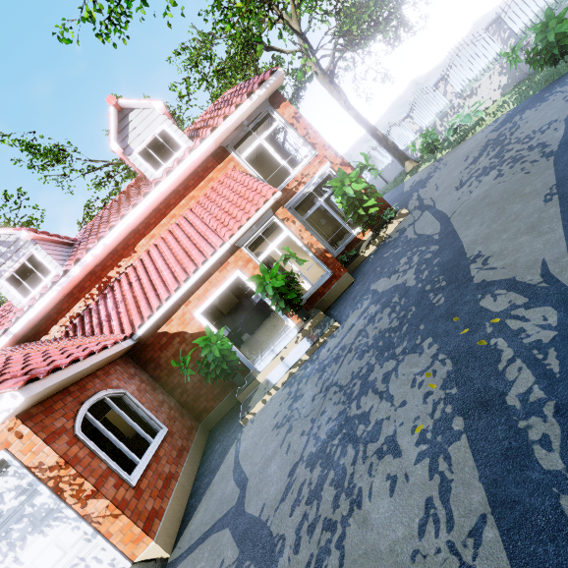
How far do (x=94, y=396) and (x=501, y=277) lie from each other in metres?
7.13

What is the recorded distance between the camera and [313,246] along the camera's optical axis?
8.88m

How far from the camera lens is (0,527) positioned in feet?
15.5

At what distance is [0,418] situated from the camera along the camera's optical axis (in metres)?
4.31

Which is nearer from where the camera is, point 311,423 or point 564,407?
point 564,407

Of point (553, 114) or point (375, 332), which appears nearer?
point (375, 332)

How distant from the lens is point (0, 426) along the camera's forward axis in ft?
15.1

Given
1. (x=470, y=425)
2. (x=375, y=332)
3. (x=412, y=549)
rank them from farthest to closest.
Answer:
(x=375, y=332), (x=470, y=425), (x=412, y=549)

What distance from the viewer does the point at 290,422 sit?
5.15 m

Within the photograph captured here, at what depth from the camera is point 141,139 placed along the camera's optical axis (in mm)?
10427

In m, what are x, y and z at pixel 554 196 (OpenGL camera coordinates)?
(3.53, 1.15, -4.12)

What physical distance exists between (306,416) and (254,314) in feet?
32.7

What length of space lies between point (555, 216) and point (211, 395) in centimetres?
816

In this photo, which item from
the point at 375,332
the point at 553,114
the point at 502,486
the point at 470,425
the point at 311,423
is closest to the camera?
the point at 502,486

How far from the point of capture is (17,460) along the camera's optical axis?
4.61 meters

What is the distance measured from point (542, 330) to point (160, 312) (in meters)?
7.82

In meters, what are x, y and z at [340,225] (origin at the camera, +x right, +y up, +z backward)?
(2.97, 3.11, -16.58)

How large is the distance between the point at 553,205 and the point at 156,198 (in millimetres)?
9858

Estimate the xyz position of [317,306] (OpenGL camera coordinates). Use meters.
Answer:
(0.95, -0.61, -8.91)

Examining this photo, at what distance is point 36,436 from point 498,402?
19.3 feet

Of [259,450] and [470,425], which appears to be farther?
[259,450]

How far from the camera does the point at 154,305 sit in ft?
27.3

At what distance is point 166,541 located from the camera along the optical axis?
16.3 feet
